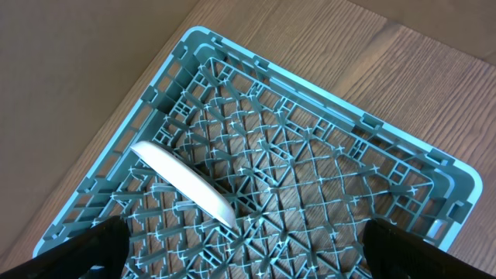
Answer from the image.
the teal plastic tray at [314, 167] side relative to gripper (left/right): right
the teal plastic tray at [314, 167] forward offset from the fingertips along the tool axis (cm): 30.6
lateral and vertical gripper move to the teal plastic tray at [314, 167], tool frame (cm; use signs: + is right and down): (11.7, 15.7)
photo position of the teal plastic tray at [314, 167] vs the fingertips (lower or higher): higher
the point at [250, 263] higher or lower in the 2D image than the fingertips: lower
